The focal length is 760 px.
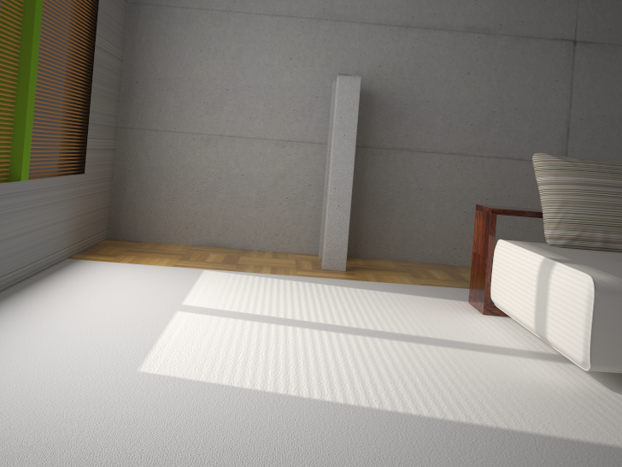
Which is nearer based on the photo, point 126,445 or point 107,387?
point 126,445

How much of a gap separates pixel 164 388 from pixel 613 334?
2034 mm

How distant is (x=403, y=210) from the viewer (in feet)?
24.6

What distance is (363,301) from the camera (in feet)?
17.3

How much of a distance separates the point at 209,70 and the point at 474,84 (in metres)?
2.62

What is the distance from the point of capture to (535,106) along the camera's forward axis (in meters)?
7.42

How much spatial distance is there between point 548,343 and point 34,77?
3.48 metres

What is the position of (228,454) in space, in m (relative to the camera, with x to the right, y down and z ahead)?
(-0.26, 0.70, 2.52)

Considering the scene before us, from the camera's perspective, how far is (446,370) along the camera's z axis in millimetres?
3720

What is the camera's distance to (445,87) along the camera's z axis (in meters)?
7.36

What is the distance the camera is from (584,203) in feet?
15.9

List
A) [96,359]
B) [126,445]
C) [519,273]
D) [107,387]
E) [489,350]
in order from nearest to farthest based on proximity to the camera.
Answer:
[126,445], [107,387], [96,359], [489,350], [519,273]

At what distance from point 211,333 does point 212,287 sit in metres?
1.30

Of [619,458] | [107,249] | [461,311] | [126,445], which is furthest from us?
[107,249]

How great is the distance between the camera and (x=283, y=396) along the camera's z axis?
3138 mm

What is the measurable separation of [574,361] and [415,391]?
906 millimetres

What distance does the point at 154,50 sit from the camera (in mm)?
7219

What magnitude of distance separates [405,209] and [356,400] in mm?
4474

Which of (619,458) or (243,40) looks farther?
(243,40)

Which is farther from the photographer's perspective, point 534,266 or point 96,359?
point 534,266

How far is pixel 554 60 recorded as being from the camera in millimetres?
7379

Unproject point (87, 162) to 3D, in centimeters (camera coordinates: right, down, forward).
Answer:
(-188, -59, 632)

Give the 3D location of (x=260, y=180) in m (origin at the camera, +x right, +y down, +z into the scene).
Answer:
(-0.50, -0.52, 7.40)
